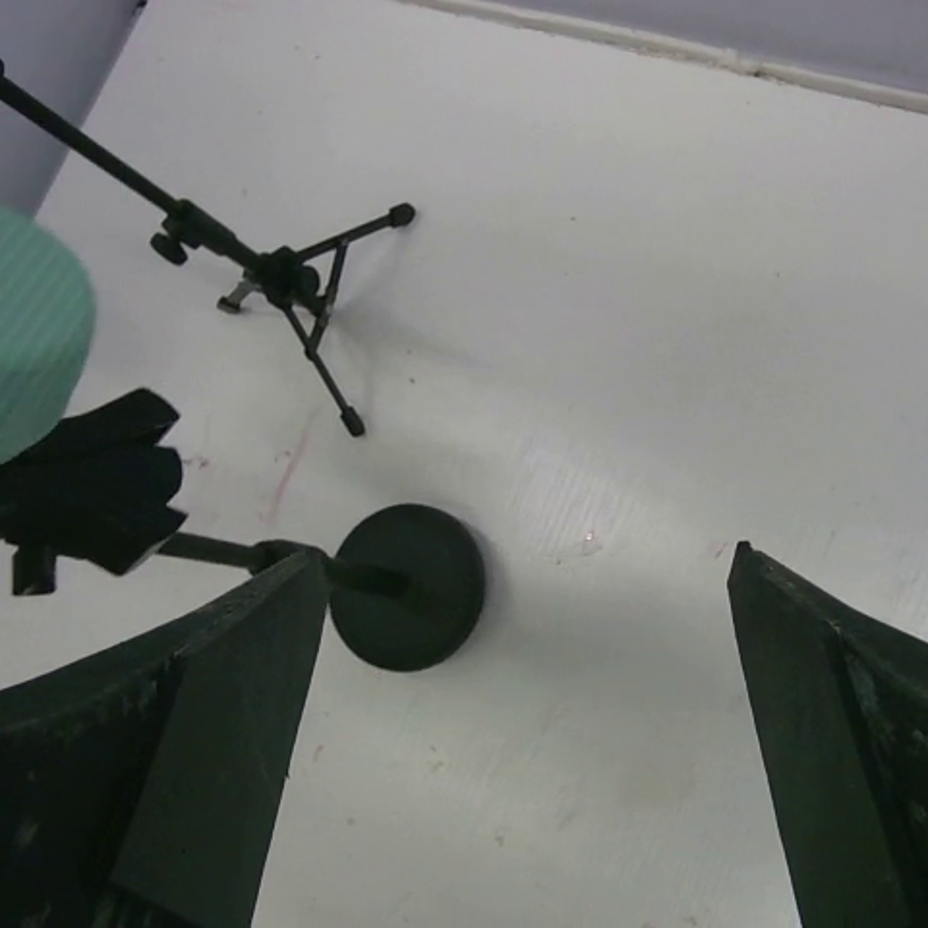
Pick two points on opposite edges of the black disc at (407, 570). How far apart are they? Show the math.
Physical size ≈ 11.2 cm
Opposite edges: (407, 505), (407, 671)
Size in the image = 671 − 505 = 166 px
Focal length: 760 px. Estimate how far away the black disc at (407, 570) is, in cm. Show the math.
Distance from the camera = focal length × physical size / size in the image = 760 × 11.2 / 166 = 51.3 cm
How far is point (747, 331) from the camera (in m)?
0.50
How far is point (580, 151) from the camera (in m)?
0.56
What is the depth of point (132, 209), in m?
0.68
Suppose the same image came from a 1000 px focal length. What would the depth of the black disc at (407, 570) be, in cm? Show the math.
Distance from the camera = focal length × physical size / size in the image = 1000 × 11.2 / 166 = 67.5 cm
